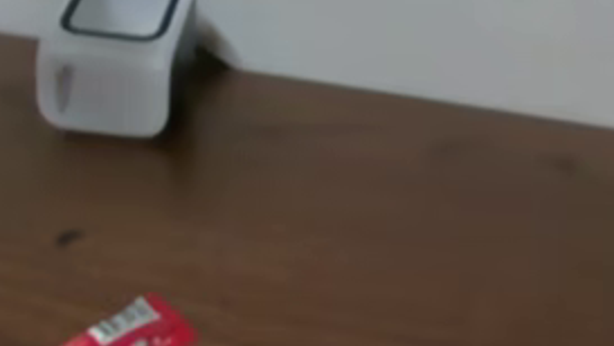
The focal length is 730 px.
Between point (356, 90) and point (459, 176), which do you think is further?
point (356, 90)

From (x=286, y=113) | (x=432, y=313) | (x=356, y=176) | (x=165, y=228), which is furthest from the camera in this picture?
(x=286, y=113)

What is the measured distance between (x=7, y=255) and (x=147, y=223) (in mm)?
75

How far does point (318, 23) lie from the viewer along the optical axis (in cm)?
60.9

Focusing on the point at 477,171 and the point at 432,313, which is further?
the point at 477,171

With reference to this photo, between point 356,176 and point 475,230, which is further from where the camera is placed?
point 356,176

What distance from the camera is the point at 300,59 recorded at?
628mm

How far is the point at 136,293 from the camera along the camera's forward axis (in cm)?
37.8

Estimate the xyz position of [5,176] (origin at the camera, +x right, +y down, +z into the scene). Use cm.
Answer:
(-18.3, 0.2, 46.8)

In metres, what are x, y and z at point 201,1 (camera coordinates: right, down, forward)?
(-0.086, -0.143, 0.622)

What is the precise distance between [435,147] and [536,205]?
0.097 metres

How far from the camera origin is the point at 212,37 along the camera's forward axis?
635mm

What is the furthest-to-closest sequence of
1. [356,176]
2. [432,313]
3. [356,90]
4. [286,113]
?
1. [356,90]
2. [286,113]
3. [356,176]
4. [432,313]

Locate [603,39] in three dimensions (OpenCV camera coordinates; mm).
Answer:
(237, -107, 563)

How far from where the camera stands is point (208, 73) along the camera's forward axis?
63.0 cm

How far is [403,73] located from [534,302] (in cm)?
27.6

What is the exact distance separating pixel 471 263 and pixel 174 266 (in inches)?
6.56

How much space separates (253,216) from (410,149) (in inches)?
5.85

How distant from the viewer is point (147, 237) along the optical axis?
0.420 m

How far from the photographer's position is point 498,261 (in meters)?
0.420

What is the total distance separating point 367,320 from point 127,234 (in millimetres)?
147

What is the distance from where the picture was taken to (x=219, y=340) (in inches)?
13.85

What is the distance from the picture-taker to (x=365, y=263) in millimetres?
411
